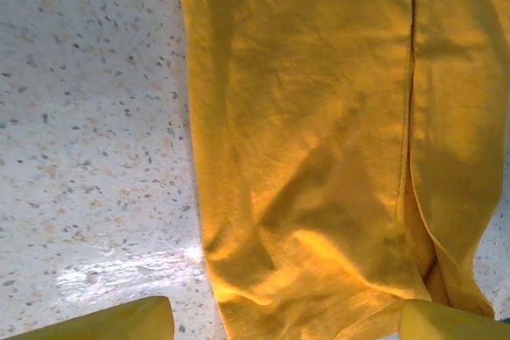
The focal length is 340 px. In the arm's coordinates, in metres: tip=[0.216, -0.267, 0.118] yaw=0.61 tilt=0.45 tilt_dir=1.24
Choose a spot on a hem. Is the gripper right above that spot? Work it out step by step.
Hem: at (289, 333)
Going straight down, the gripper lands at: (218, 218)
Error right in the picture: about 0.039 m
Error up in the picture: about -0.076 m
Picture right, in the arm's axes = (cos(yaw), sin(yaw)) = (cos(0.61), sin(0.61)) = (0.820, 0.573)
Picture up, in the arm's axes = (-sin(yaw), cos(yaw)) = (-0.573, 0.820)
Move = error right * picture right + error up * picture up = 0.039 * (0.820, 0.573) + (-0.076) * (-0.573, 0.820) = (0.076, -0.040) m
Goal = tip + move = (0.216, -0.267) + (0.076, -0.040) = (0.292, -0.307) m
Length of the move = sqrt(0.076^2 + (-0.040)^2) = 0.086 m
Lined up (within 0.02 m)? 0.086 >= 0.02, so no
